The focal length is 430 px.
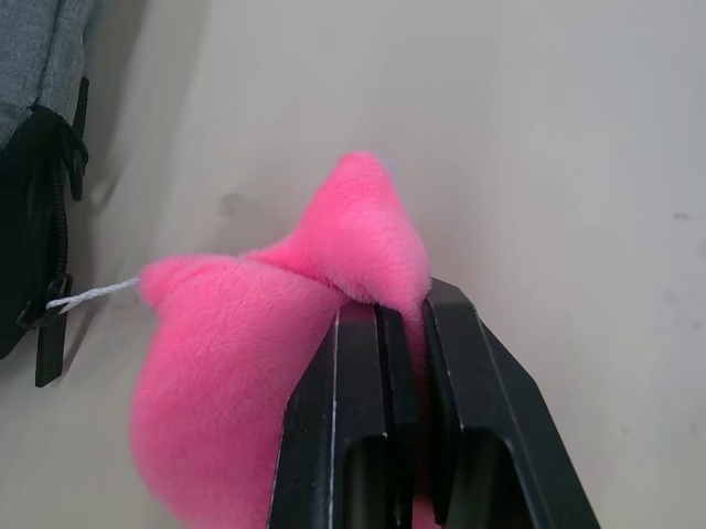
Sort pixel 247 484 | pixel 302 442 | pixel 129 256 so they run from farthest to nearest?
1. pixel 129 256
2. pixel 247 484
3. pixel 302 442

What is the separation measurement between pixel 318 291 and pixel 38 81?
105 millimetres

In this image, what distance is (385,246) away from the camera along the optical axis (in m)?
0.080

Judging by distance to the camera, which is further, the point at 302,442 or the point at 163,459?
the point at 163,459

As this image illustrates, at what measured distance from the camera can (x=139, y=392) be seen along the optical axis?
8.8cm

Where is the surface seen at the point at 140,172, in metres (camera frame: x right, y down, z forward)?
(-0.079, -0.033, 0.157)

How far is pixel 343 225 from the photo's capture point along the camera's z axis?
0.087 meters

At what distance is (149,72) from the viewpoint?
0.165 m

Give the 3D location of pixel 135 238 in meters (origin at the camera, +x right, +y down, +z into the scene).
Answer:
(-0.078, -0.009, 0.152)

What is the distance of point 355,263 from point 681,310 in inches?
5.56

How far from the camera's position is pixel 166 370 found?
0.087 m

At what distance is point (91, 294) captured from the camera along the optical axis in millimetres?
144

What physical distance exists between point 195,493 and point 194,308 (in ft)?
0.118

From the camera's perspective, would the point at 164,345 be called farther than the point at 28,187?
No

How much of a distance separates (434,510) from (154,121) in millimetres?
159

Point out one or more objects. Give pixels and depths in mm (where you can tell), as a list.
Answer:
- thin white thread [94,291]
- pink fabric [266,386]: 85 mm

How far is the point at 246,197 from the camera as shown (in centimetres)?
15.7

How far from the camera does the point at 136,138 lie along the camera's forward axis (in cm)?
16.0
